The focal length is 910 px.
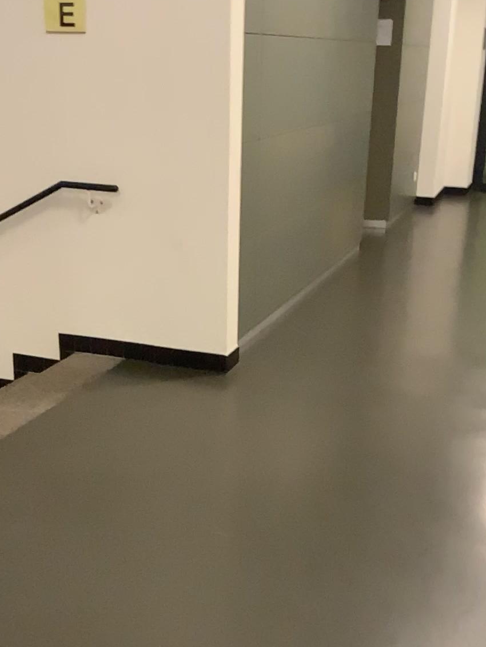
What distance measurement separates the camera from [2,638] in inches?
94.1

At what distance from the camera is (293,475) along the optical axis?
11.2ft

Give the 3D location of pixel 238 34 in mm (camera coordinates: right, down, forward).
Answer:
(-24, -1306, 4219)

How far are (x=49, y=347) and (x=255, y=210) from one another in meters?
1.34

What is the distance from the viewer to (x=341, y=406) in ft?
13.5

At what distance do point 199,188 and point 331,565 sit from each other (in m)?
2.16

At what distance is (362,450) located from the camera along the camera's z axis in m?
3.65

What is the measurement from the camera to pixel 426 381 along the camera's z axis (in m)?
4.44

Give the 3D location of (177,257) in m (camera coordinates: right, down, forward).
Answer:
(-0.32, -0.33, 4.54)

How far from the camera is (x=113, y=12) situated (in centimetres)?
432

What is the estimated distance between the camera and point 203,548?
9.45 ft

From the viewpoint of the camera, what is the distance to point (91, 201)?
4622mm

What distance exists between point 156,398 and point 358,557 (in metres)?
1.59

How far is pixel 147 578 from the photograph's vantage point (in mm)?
2702

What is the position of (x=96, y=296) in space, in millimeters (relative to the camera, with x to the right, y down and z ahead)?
(-765, -143, 4760)
